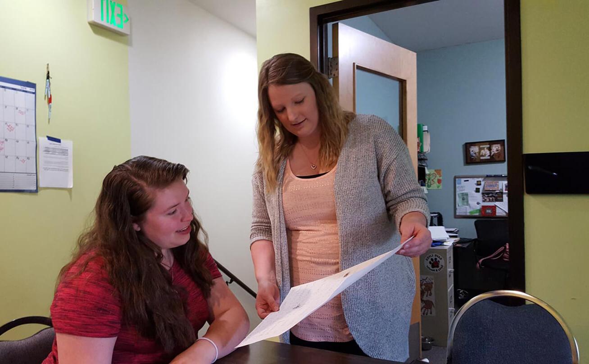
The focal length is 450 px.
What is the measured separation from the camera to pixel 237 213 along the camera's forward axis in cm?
409

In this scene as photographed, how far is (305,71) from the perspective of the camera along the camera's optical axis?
1.37 meters

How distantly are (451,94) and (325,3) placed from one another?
11.1ft

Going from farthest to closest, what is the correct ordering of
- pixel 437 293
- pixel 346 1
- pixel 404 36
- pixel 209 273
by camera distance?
pixel 404 36 > pixel 437 293 > pixel 346 1 > pixel 209 273

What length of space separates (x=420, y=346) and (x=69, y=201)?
2284 mm

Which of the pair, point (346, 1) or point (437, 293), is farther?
point (437, 293)

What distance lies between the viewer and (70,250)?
249cm

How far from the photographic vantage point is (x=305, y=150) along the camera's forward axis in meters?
1.47

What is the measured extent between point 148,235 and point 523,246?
150 cm

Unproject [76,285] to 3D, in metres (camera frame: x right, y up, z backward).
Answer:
(-0.49, -0.23, -1.01)

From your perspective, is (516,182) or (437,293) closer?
(516,182)

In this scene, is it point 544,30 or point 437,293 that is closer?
point 544,30

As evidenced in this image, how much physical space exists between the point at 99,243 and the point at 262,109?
2.11 feet

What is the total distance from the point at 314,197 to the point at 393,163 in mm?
251

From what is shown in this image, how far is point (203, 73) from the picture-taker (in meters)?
3.67

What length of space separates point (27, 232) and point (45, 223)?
0.35 feet

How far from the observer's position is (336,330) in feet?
4.31

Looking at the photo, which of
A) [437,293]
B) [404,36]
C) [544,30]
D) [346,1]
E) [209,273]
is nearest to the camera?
[209,273]

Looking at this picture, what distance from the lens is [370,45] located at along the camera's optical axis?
266 centimetres

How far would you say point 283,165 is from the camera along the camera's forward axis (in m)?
1.45

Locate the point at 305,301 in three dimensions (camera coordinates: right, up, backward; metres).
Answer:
(0.02, -0.24, -0.93)

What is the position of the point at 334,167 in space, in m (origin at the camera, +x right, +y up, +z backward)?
(0.12, 0.04, -1.37)

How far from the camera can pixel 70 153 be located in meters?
2.46
